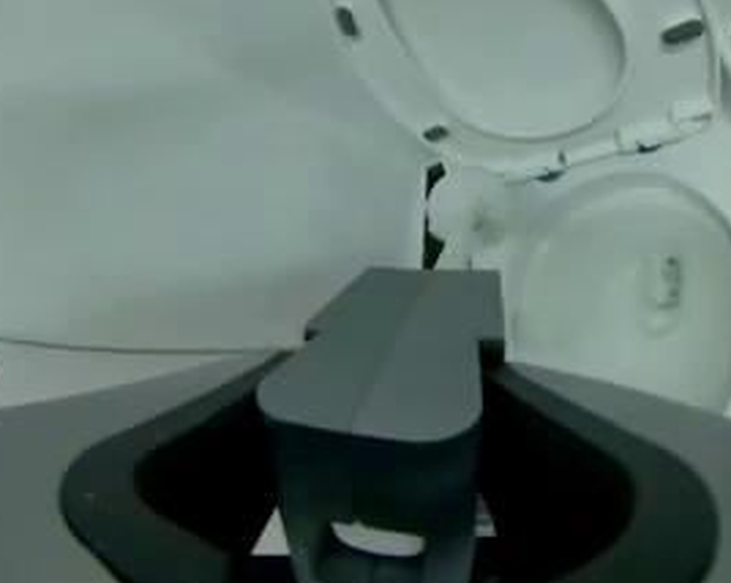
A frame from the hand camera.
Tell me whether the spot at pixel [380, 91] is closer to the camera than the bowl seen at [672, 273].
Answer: yes
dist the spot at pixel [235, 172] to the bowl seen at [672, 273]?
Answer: 882mm
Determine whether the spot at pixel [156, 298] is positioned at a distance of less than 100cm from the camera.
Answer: yes
